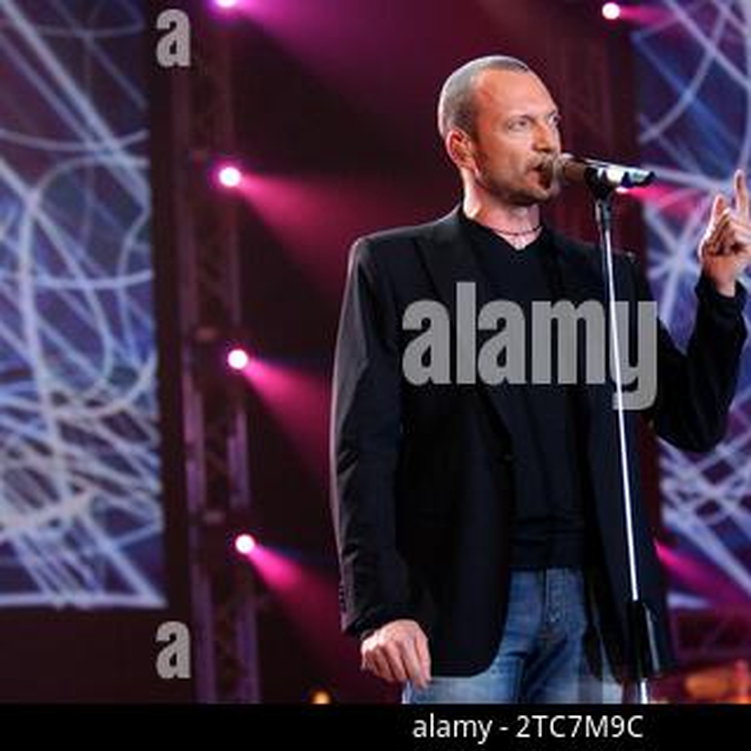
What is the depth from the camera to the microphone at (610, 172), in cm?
421.5
